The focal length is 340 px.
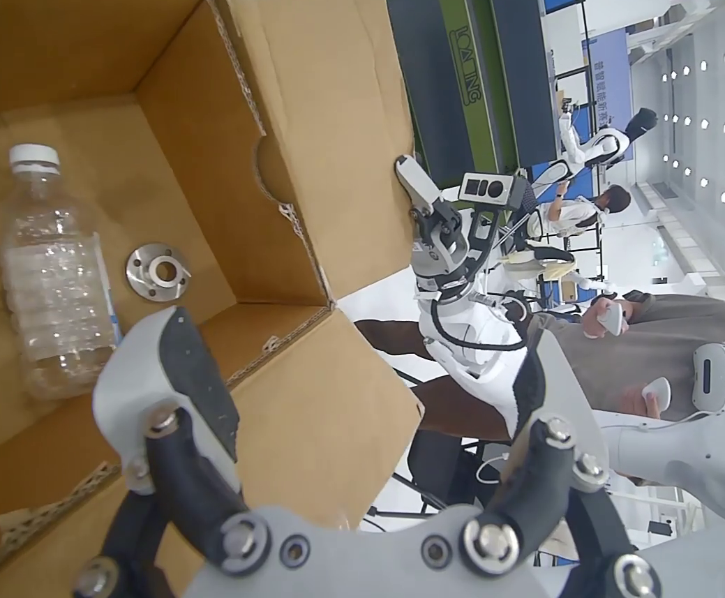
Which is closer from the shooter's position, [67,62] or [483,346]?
[67,62]

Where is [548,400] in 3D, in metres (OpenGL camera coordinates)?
(0.052, -0.028, -0.090)

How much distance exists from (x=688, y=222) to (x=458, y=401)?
707.6 cm

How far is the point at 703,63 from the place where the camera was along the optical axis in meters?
4.884

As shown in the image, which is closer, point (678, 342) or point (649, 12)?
point (678, 342)

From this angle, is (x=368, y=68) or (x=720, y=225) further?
(x=720, y=225)

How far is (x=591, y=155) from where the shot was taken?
9.103ft

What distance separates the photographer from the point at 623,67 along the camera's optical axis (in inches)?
187.74

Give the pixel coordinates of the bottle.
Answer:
(55, 273)

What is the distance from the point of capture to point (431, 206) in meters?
0.303

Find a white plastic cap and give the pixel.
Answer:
[35, 154]

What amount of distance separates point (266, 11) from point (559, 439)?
286mm

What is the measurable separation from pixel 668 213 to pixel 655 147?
126.1cm

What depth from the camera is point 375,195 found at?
0.943 feet

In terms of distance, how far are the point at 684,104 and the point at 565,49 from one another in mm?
3093

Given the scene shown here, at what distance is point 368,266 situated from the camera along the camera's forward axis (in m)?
0.294

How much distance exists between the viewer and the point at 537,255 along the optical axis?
9.530 ft

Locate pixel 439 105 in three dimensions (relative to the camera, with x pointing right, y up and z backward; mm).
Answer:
(271, 682, -1187)

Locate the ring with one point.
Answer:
(156,270)

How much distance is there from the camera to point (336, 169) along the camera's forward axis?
0.262 meters
